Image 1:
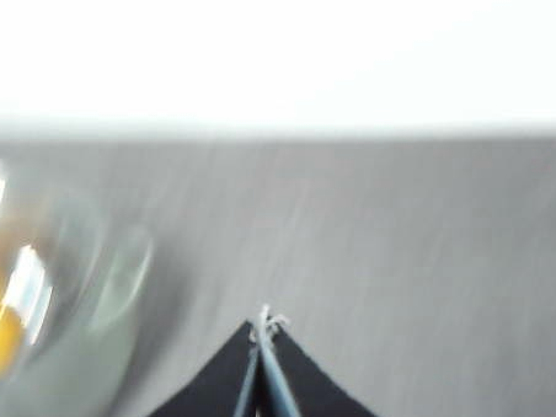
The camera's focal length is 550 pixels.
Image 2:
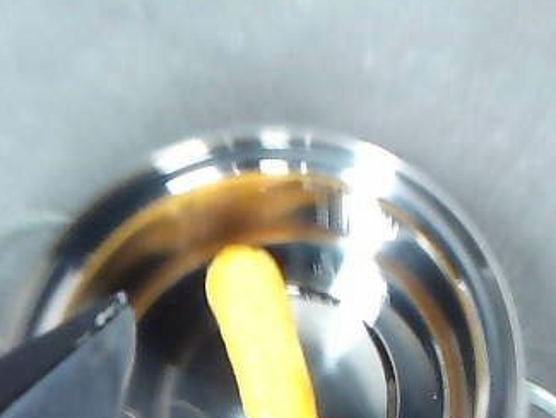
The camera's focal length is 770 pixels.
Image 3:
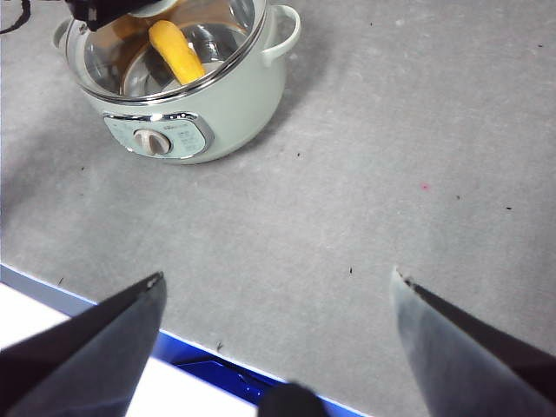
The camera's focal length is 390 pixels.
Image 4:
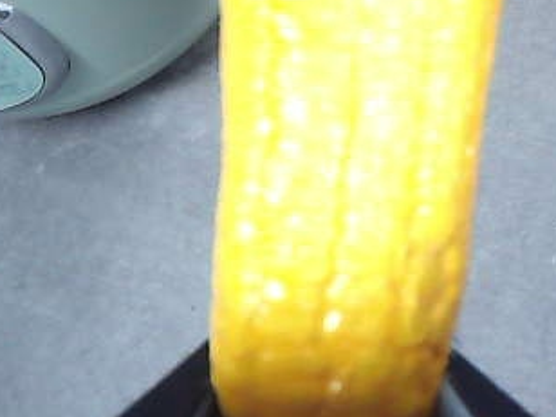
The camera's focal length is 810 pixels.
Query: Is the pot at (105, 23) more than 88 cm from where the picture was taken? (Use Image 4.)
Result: No
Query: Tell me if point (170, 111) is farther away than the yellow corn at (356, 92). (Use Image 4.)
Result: Yes
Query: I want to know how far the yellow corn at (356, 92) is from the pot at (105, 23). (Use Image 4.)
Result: Around 28.4 cm
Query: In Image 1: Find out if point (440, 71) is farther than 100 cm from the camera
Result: No
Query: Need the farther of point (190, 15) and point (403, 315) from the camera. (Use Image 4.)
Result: Point (190, 15)
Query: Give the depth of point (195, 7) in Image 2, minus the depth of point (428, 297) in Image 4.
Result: 50.4 cm
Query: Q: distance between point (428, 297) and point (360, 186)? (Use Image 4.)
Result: Around 1.7 cm
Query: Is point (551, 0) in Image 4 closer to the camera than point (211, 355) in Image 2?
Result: Yes
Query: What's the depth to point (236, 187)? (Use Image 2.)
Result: Around 41.5 cm
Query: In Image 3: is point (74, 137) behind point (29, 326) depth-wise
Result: Yes
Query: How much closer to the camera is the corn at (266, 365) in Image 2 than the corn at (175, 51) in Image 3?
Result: 8.3 cm
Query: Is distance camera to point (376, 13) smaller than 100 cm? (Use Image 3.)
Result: Yes
